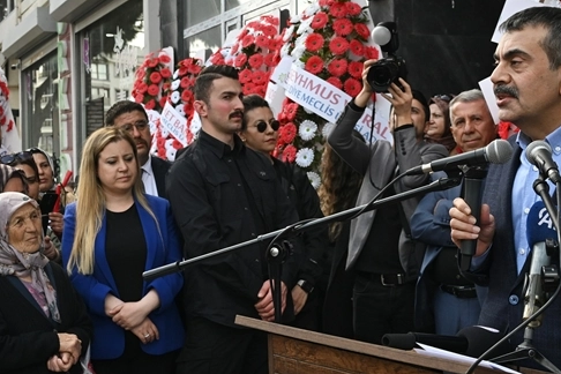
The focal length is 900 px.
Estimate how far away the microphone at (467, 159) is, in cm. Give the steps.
Opposite edges: (409, 174), (508, 140)
Real size across the line of sight ≈ 26.1 cm
Size in the image = sqrt((508 - 409)^2 + (174 - 140)^2) = 105 px
Distance from the camera = focal length * real size / size in the image = 900 * 26.1 / 105 = 223.7 cm
